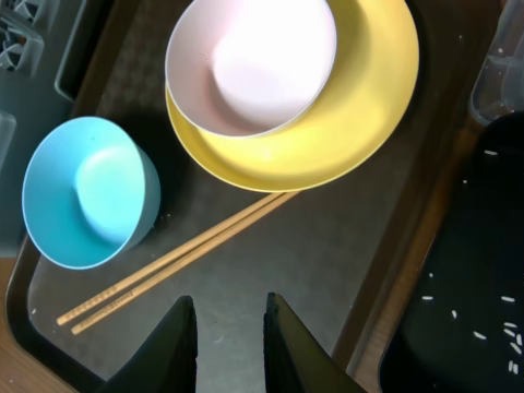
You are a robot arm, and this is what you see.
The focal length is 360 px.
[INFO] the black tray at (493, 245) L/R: right
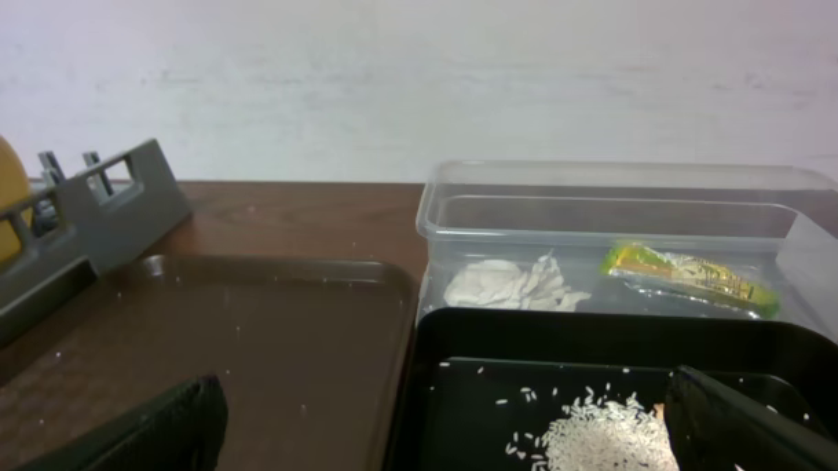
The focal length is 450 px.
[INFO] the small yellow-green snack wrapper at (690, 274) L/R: right
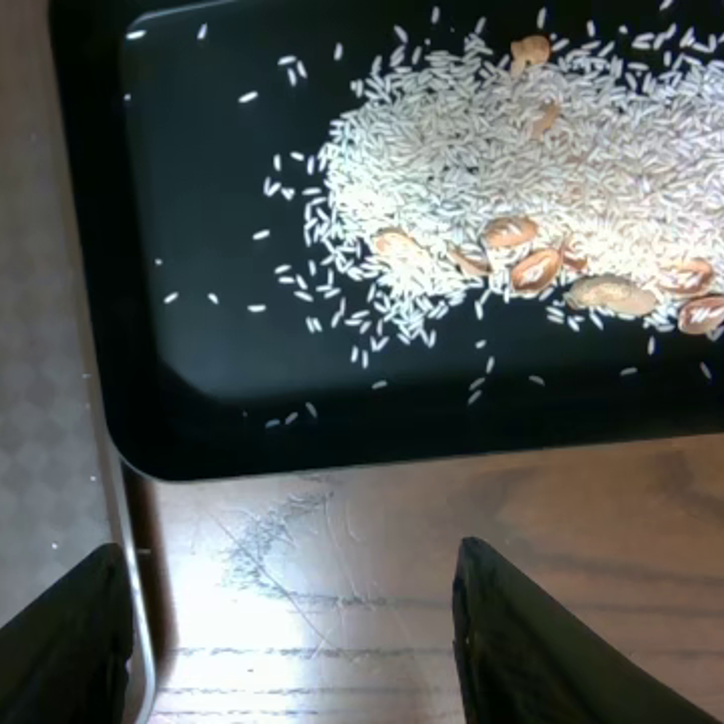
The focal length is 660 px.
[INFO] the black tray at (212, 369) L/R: left
